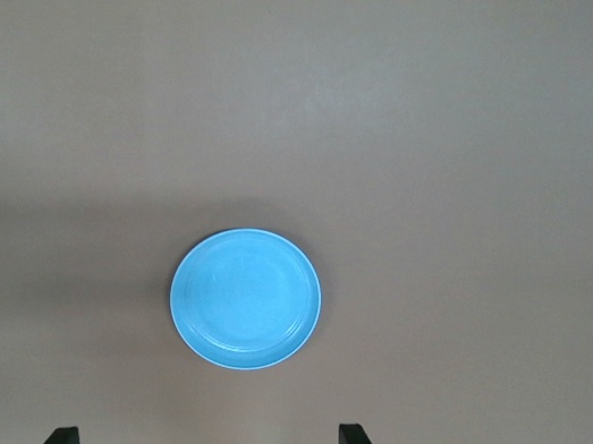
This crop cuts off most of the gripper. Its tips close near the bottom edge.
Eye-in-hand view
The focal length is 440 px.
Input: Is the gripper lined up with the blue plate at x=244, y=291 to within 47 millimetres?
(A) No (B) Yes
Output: B
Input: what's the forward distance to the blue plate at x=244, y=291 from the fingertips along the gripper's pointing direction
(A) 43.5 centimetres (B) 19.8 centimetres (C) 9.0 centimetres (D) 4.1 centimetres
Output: A
